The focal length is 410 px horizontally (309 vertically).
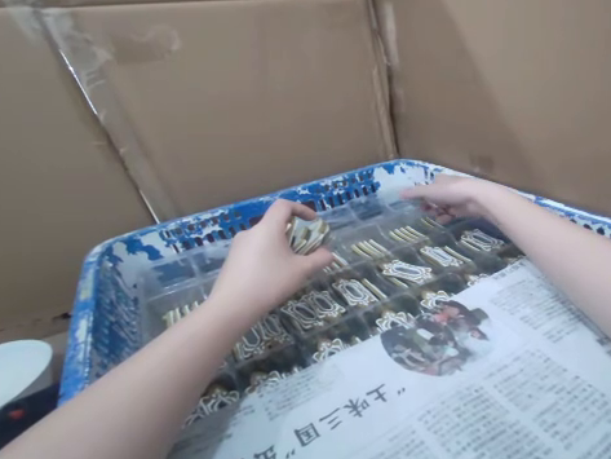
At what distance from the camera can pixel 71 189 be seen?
501 mm

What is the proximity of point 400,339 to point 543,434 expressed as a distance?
10.8 cm

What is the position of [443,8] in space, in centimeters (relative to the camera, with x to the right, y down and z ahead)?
(14.4, -31.3, 37.6)

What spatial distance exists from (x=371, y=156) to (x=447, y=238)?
22.4 centimetres

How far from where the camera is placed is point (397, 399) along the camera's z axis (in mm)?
265

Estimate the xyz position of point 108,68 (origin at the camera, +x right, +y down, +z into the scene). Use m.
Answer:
(-0.198, -0.222, 0.445)

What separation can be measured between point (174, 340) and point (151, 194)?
0.33 metres

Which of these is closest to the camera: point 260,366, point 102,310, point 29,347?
point 260,366

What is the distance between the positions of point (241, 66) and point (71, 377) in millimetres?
413

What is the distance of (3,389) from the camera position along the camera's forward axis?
1.427 feet

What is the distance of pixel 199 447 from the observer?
0.26m

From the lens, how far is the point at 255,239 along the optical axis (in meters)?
0.32

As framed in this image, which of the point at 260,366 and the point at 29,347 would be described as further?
the point at 29,347

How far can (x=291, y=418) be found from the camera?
0.894ft

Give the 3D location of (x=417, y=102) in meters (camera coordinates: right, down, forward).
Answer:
(0.151, -0.227, 0.509)

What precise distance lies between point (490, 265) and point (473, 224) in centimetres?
7.7

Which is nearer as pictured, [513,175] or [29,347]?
[513,175]

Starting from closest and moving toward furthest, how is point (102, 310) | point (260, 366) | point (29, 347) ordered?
point (260, 366)
point (102, 310)
point (29, 347)

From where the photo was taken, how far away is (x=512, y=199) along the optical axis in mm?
322

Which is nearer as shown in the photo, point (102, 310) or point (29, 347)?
point (102, 310)

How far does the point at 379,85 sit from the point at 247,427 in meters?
0.51

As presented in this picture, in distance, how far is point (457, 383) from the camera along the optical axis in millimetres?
262

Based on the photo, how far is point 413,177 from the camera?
56.8 centimetres
